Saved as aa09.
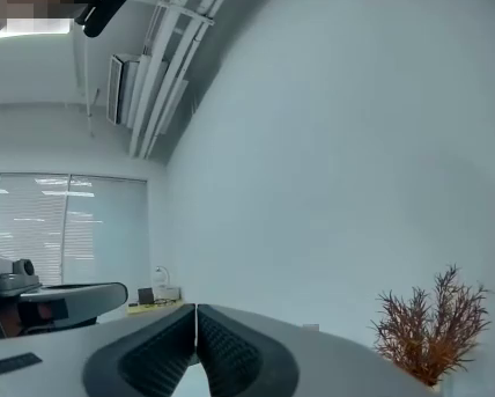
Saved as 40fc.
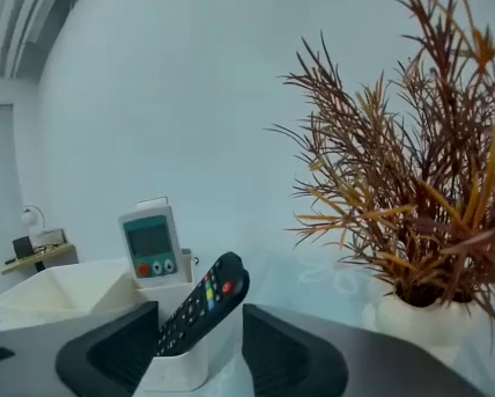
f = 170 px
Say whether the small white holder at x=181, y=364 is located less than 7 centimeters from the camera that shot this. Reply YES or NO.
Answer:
NO
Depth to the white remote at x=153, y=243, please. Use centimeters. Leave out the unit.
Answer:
15
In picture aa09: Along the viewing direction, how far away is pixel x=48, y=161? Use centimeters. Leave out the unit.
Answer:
135
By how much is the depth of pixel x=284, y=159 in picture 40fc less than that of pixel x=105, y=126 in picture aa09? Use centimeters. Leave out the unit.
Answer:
170
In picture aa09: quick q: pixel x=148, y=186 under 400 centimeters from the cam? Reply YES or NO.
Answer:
YES
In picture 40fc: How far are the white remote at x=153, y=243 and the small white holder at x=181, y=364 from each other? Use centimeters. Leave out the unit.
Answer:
11
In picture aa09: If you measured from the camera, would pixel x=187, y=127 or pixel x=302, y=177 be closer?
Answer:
pixel x=302, y=177
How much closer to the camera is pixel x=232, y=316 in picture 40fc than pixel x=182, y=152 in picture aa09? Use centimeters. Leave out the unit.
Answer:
179
